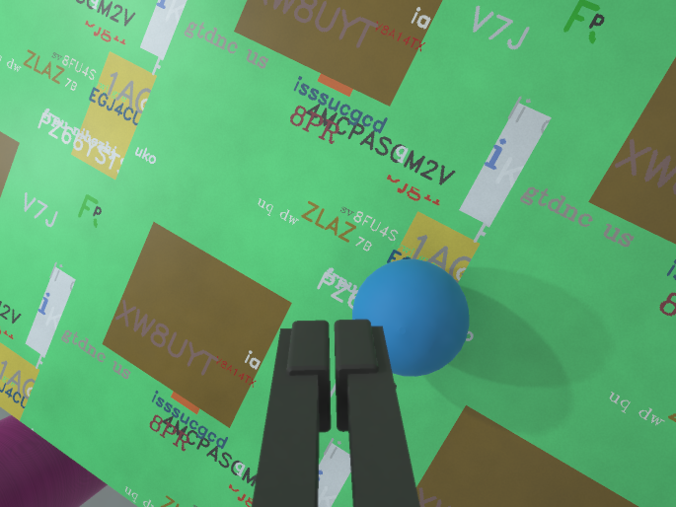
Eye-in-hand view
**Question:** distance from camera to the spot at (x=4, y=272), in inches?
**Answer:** ~11.5 in

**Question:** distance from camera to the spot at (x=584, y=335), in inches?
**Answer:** ~8.5 in

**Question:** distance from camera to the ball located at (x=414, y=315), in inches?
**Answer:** ~7.3 in

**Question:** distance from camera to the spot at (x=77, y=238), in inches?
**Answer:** ~10.9 in

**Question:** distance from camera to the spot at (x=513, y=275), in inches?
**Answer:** ~8.7 in

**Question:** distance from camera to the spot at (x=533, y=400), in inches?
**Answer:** ~8.8 in

